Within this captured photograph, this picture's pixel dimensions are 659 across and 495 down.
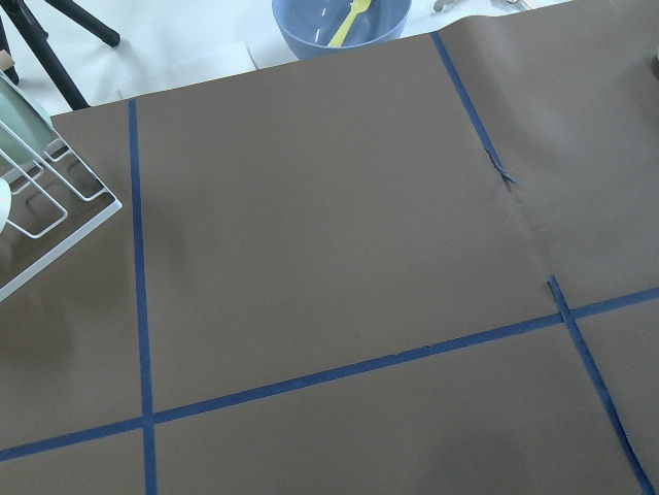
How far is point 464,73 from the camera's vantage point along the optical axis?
588 millimetres

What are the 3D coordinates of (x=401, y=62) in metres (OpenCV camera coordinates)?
(0.089, -0.236, 0.602)

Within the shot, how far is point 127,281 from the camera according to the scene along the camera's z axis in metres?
0.49

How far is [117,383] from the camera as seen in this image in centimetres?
45.0

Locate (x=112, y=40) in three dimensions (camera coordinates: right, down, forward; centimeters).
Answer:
(-35.5, -34.3, 78.2)

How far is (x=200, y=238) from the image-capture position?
51.2 centimetres

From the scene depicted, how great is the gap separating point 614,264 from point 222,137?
44.4 cm

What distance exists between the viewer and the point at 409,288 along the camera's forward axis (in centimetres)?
47.3

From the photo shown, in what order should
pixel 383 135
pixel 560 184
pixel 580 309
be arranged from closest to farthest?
pixel 580 309, pixel 560 184, pixel 383 135

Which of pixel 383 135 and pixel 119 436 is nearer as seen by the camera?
pixel 119 436

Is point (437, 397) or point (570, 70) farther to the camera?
point (570, 70)

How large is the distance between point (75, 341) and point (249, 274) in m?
0.18

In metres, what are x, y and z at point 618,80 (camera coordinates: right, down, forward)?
(0.344, -0.202, 0.569)

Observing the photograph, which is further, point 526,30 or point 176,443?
point 526,30

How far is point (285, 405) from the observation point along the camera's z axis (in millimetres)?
432

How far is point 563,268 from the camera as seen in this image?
473mm

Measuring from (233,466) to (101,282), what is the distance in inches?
9.17

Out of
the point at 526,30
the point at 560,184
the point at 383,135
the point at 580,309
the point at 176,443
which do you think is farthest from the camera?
the point at 526,30

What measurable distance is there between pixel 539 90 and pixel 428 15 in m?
0.30

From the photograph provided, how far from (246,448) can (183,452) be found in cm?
5.6

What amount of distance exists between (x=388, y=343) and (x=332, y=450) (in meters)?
0.11

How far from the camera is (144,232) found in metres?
0.52

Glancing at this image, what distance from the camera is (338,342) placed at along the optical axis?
45.4 cm
